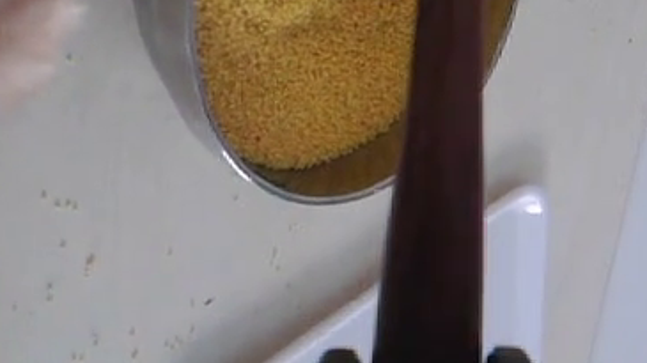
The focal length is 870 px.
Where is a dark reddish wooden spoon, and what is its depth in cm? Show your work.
Location: (428, 324)
Opposite edges: (397, 176), (482, 181)
Apparent size = √((482 − 397)² + (181 − 176)²) = 85 px
Physical size ≈ 1.1 cm
Distance = focal length × physical size / apparent size = 870 × 1.1 / 85 = 11.3 cm
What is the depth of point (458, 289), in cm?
10.8
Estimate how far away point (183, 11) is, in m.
0.222
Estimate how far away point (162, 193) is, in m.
0.316
